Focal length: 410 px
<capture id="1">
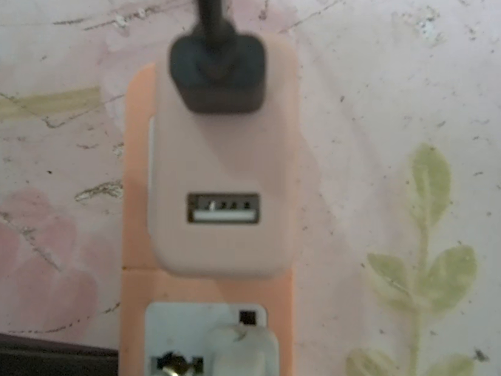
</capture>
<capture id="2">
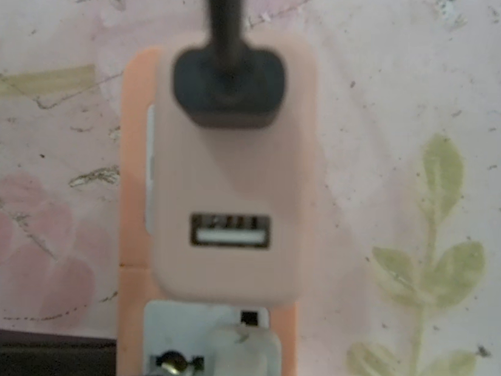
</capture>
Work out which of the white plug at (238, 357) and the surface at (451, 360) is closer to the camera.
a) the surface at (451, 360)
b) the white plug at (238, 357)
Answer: b) the white plug at (238, 357)
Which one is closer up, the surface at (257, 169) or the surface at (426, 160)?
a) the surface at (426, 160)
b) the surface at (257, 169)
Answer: b) the surface at (257, 169)
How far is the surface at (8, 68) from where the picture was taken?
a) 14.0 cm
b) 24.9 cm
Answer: a) 14.0 cm
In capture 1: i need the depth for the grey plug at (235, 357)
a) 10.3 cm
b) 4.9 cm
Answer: a) 10.3 cm
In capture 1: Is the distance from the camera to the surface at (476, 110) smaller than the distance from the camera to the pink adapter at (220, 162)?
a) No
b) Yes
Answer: a) No
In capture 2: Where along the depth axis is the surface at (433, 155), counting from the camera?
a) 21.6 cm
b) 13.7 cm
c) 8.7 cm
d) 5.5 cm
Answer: b) 13.7 cm
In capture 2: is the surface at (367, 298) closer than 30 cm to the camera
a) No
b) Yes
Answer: b) Yes
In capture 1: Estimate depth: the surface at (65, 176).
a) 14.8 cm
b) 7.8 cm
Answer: a) 14.8 cm
